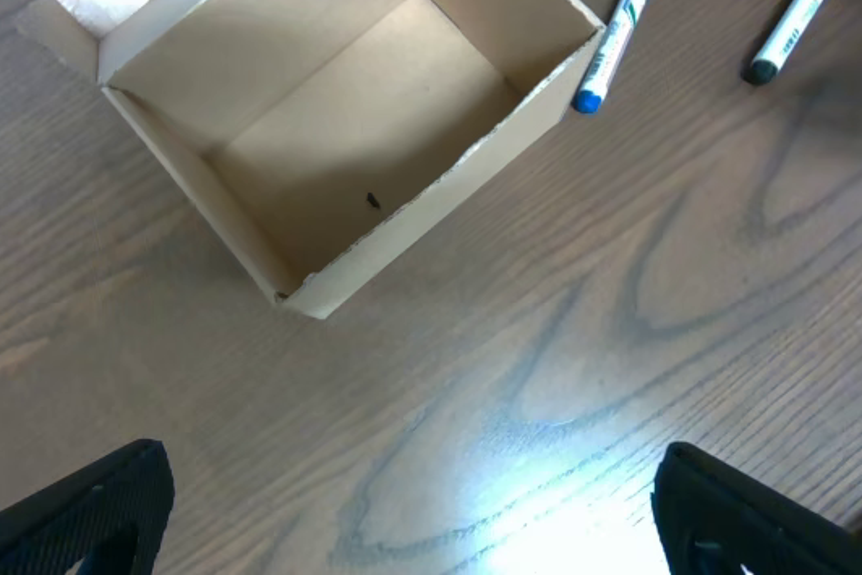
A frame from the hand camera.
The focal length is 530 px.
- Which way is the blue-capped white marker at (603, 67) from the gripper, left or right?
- Right, I think.
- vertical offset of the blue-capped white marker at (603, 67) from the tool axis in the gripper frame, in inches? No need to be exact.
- It's 2 in up in the gripper's frame.
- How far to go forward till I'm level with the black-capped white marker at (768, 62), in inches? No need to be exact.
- Estimated 11 in.
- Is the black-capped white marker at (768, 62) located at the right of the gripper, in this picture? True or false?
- True.
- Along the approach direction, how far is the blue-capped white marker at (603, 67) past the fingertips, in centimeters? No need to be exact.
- 27 cm or so.
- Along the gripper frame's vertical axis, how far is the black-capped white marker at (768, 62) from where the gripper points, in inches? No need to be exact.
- Go 2 in up.
